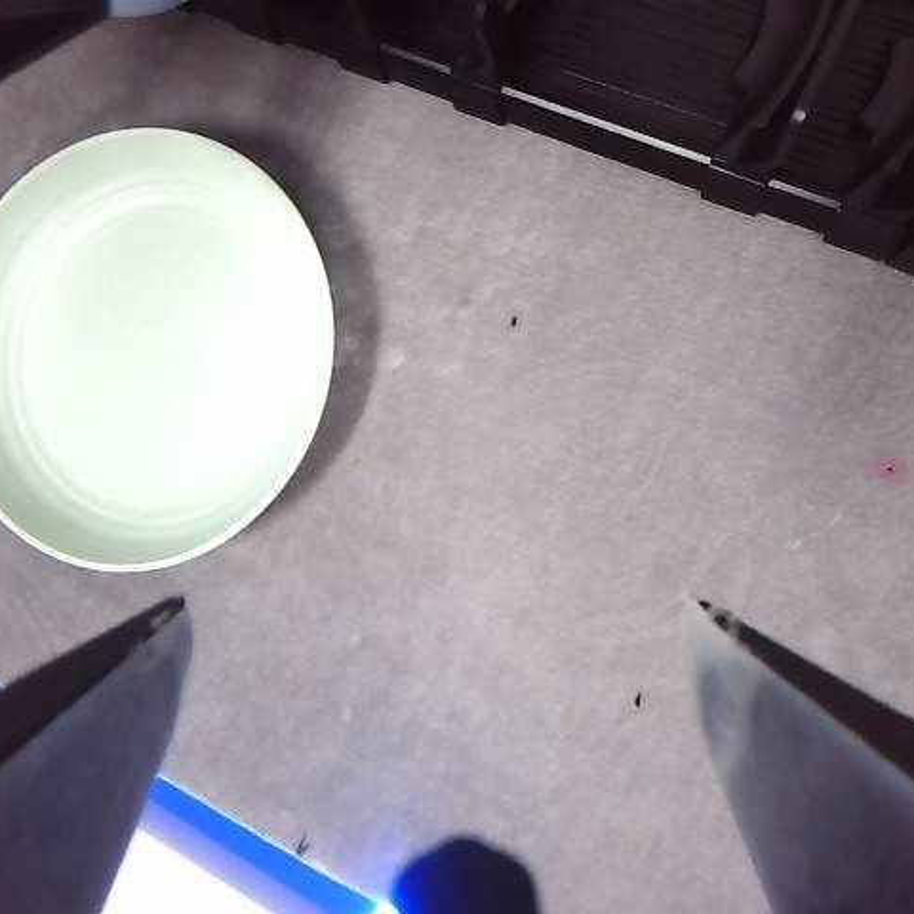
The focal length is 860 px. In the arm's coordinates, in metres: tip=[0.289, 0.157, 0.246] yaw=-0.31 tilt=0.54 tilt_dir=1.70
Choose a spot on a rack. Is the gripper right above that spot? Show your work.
Rack: pixel (724, 98)
Going straight down, the gripper lands at: (584, 578)
Error right in the image ≈ 0.059 m
Error up in the image ≈ 0.193 m
Image right, in the arm's axes = (cos(yaw), sin(yaw)) = (cos(-0.31), sin(-0.31)) = (0.952, -0.305)
Image up, in the arm's axes = (-sin(yaw), cos(yaw)) = (0.305, 0.952)
Move = error right × image right + error up × image up = 0.059 × (0.952, -0.305) + 0.193 × (0.305, 0.952) = (0.115, 0.166) m
New position = tip + move = (0.289, 0.157) + (0.115, 0.166) = (0.404, 0.323) m
Length of the move = √(0.115² + 0.166²) = 0.202 m
Lined up (within 0.02 m)? 0.202 ≥ 0.02, so no
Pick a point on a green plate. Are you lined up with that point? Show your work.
Green plate: pixel (136, 343)
Going straight down, the gripper lands at: (584, 578)
Error right in the image ≈ -0.215 m
Error up in the image ≈ 0.110 m
Image right, in the arm's axes = (cos(yaw), sin(yaw)) = (cos(-0.31), sin(-0.31)) = (0.952, -0.305)
Image up, in the arm's axes = (-sin(yaw), cos(yaw)) = (0.305, 0.952)
Move = error right × image right + error up × image up = -0.215 × (0.952, -0.305) + 0.110 × (0.305, 0.952) = (-0.171, 0.170) m
New position = tip + move = (0.289, 0.157) + (-0.171, 0.170) = (0.118, 0.327) m
Length of the move = √((-0.171)² + 0.170²) = 0.241 m
Lined up (within 0.02 m)? 0.241 ≥ 0.02, so no
